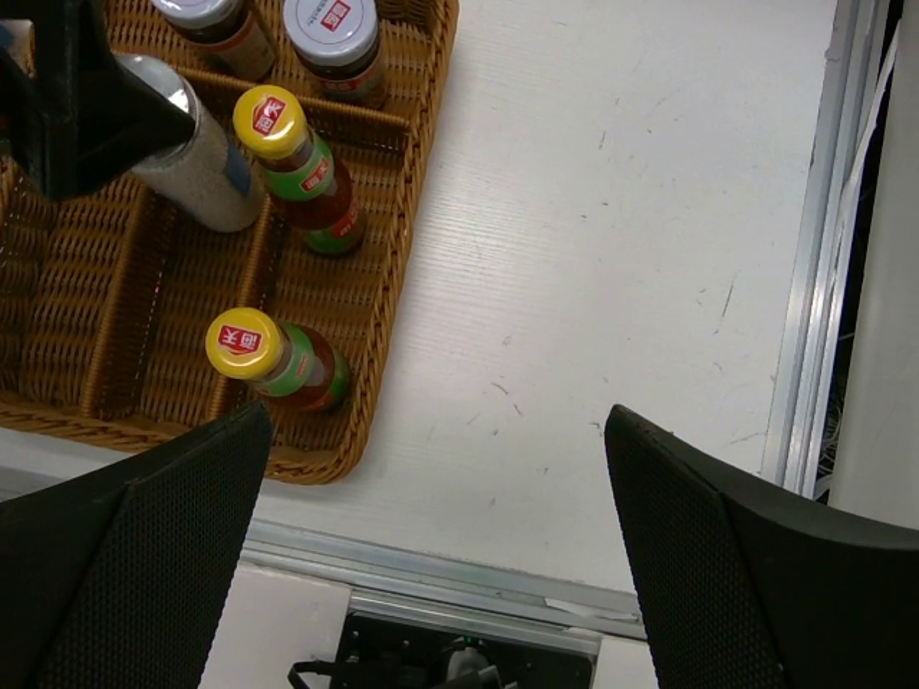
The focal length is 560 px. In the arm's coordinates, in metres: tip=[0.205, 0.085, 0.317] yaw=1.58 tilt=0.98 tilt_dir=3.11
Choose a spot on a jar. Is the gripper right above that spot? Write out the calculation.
Jar: at (333, 35)
Where the gripper would land: (432, 407)
Gap right in the image: about -0.068 m
Gap up in the image: about 0.244 m
Image right, in the arm's axes = (cos(yaw), sin(yaw)) = (cos(1.58), sin(1.58)) = (-0.009, 1.000)
Image up, in the arm's axes = (-sin(yaw), cos(yaw)) = (-1.000, -0.009)
Move = gap right * image right + gap up * image up = -0.068 * (-0.009, 1.000) + 0.244 * (-1.000, -0.009) = (-0.243, -0.070) m
Goal = tip + move = (0.205, 0.085) + (-0.243, -0.070) = (-0.038, 0.015) m
Distance to move = sqrt((-0.243)^2 + (-0.070)^2) = 0.253 m
Lined up (within 0.02 m)? 0.253 >= 0.02, so no
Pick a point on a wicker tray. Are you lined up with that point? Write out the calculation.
Wicker tray: at (135, 251)
Where the gripper would land: (432, 407)
Gap right in the image: about -0.212 m
Gap up in the image: about 0.109 m
Image right, in the arm's axes = (cos(yaw), sin(yaw)) = (cos(1.58), sin(1.58)) = (-0.009, 1.000)
Image up, in the arm's axes = (-sin(yaw), cos(yaw)) = (-1.000, -0.009)
Move = gap right * image right + gap up * image up = -0.212 * (-0.009, 1.000) + 0.109 * (-1.000, -0.009) = (-0.107, -0.213) m
Goal = tip + move = (0.205, 0.085) + (-0.107, -0.213) = (0.098, -0.128) m
Distance to move = sqrt((-0.107)^2 + (-0.213)^2) = 0.238 m
Lined up (within 0.02 m)? 0.238 >= 0.02, so no
